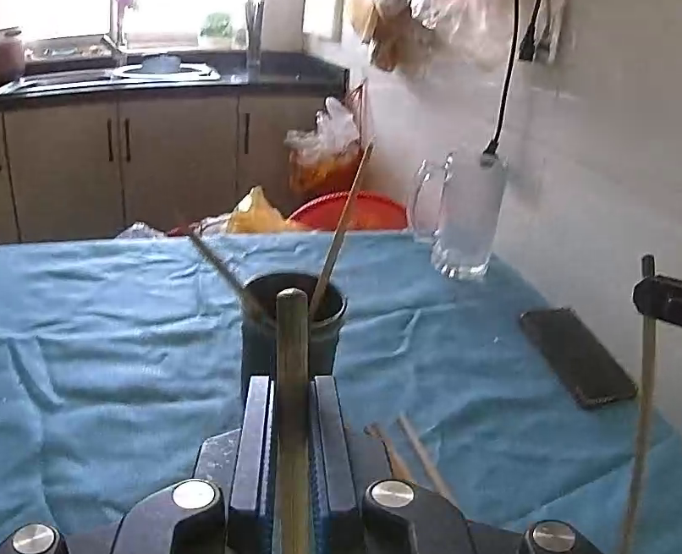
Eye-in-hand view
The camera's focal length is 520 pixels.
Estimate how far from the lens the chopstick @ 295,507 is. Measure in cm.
11.7

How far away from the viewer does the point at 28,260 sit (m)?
0.582

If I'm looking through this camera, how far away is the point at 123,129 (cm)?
141.7

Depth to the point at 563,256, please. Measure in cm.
75.6

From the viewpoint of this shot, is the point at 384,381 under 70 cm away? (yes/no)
Yes

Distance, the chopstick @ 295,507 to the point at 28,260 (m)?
0.611

